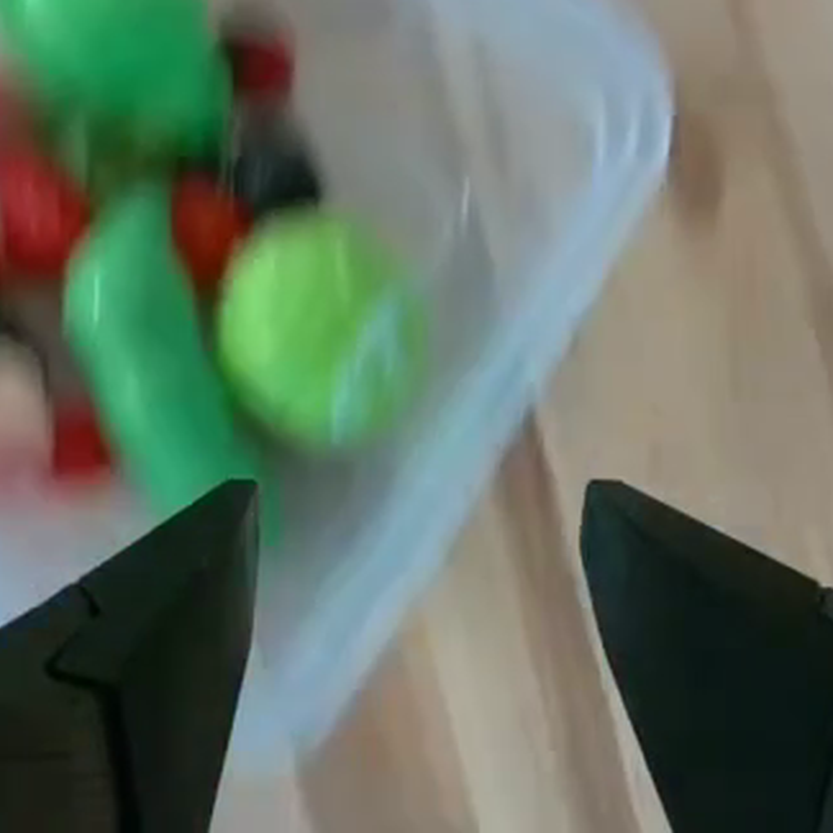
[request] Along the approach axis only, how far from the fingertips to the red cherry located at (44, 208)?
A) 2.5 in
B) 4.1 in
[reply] B
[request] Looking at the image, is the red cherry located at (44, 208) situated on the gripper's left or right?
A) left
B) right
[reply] A
